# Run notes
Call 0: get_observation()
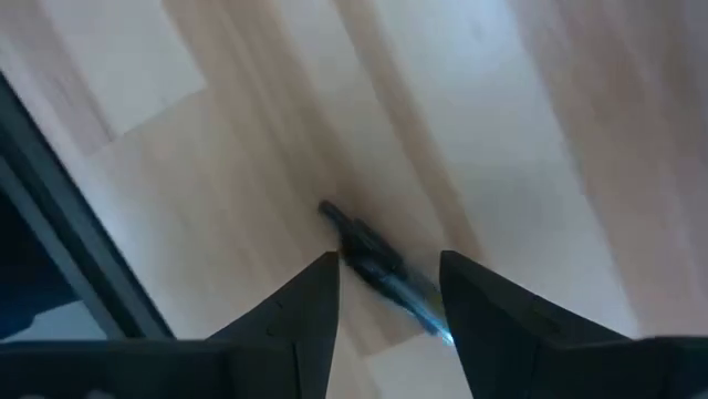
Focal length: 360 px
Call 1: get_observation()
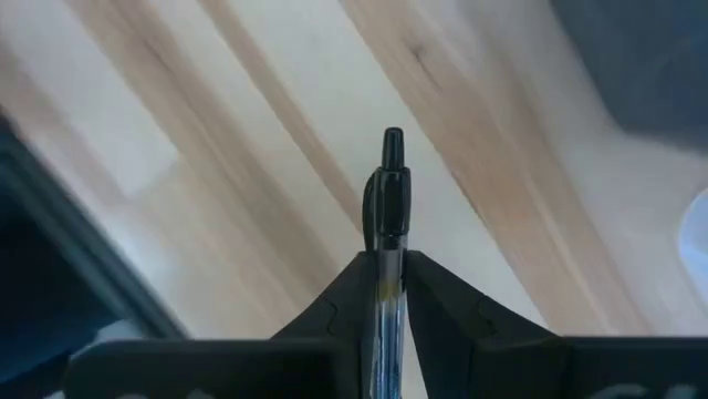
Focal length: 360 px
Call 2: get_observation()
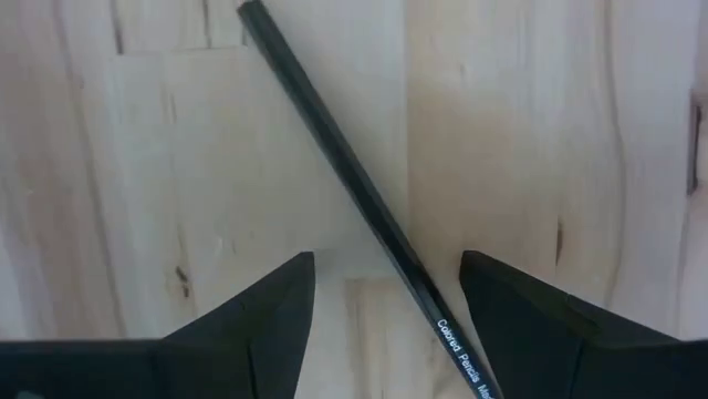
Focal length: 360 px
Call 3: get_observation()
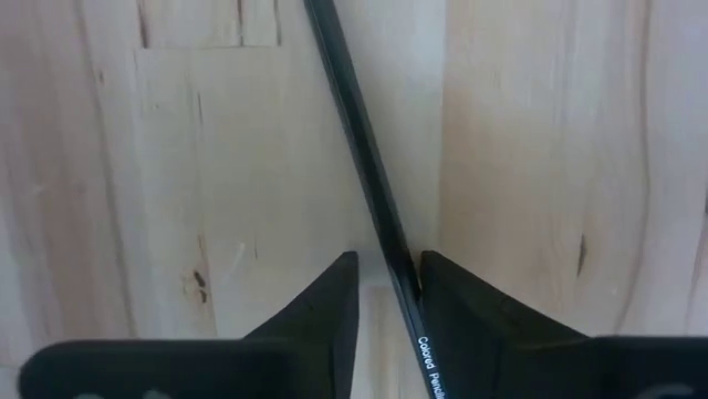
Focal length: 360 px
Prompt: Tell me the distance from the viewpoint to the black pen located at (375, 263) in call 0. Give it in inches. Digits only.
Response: 4.4

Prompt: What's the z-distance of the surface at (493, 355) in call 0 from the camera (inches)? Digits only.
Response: 2.9

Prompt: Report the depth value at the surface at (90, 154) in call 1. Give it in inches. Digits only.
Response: 6.1

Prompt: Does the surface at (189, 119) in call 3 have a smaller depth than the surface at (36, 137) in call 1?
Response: yes

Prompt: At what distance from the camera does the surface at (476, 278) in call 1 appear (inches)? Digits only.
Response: 6.0

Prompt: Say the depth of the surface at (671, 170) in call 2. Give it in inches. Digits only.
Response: 3.9

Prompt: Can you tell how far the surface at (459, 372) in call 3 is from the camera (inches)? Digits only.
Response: 3.0

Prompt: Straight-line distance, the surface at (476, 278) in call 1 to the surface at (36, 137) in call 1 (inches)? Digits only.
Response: 7.9

